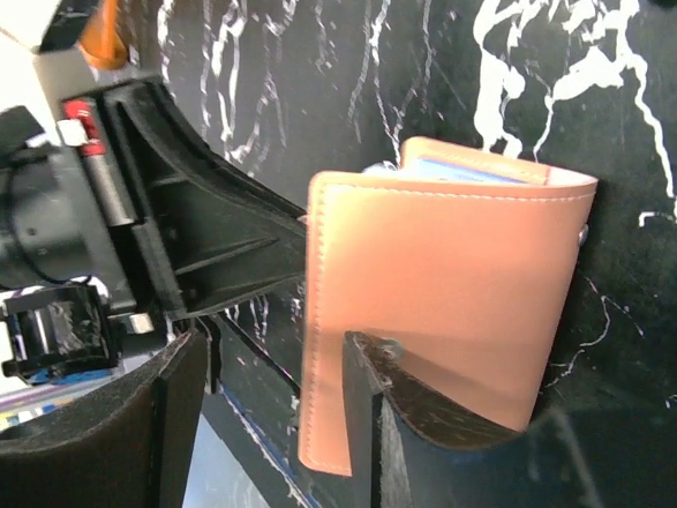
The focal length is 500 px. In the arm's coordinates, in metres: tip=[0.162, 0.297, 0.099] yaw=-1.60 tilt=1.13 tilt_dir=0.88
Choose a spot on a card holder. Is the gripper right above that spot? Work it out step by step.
Card holder: pixel (444, 254)
Where the gripper would land: (307, 332)
Gap right in the picture ≈ 0.027 m
Gap up in the picture ≈ 0.027 m
Picture right, in the arm's axes = (cos(yaw), sin(yaw)) = (cos(-1.60), sin(-1.60)) = (-0.029, -1.000)
Picture up, in the arm's axes = (-sin(yaw), cos(yaw)) = (1.000, -0.029)
Move = gap right × picture right + gap up × picture up = 0.027 × (-0.029, -1.000) + 0.027 × (1.000, -0.029) = (0.026, -0.028) m
Goal = tip + move = (0.162, 0.297) + (0.026, -0.028) = (0.188, 0.269) m
Length of the move = √(0.026² + (-0.028)²) = 0.038 m
Lined up (within 0.02 m)? 0.038 ≥ 0.02, so no
